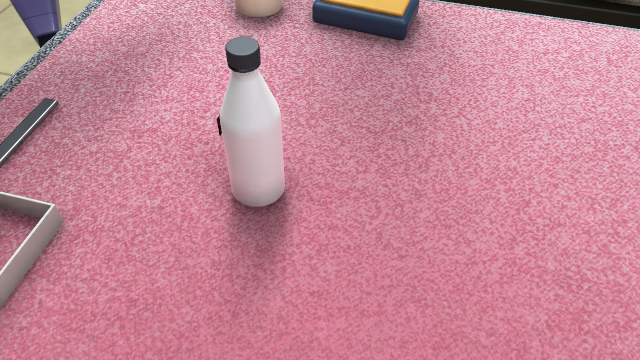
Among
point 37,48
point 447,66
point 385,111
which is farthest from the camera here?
point 37,48

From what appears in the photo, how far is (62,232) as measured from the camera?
1.886ft

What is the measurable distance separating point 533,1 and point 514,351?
1.825m

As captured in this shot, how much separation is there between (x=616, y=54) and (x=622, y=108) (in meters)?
0.127

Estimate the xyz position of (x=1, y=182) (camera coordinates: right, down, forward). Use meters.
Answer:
(-0.364, 0.003, 0.621)

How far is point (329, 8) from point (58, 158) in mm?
435

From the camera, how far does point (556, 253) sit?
22.12 inches

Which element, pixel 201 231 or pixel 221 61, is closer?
pixel 201 231

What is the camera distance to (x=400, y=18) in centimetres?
79.6

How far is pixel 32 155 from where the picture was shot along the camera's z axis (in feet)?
2.135

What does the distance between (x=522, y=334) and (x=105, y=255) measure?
0.414m

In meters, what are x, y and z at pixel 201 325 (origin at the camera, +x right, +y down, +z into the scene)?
(-0.110, 0.135, 0.505)

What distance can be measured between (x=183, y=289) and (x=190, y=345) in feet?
0.196

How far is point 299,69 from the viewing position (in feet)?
2.523

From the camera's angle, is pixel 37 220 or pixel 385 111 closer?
pixel 37 220

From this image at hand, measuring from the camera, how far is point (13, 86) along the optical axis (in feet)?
2.454

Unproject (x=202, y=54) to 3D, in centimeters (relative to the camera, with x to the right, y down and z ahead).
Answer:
(-17.1, -18.3, 79.1)

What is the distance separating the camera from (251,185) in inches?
22.44

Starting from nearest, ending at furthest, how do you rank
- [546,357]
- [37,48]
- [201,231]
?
[546,357], [201,231], [37,48]

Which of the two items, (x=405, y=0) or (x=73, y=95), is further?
(x=405, y=0)

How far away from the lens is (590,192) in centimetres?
61.8

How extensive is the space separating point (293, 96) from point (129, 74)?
9.23 inches

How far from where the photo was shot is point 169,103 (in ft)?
2.353
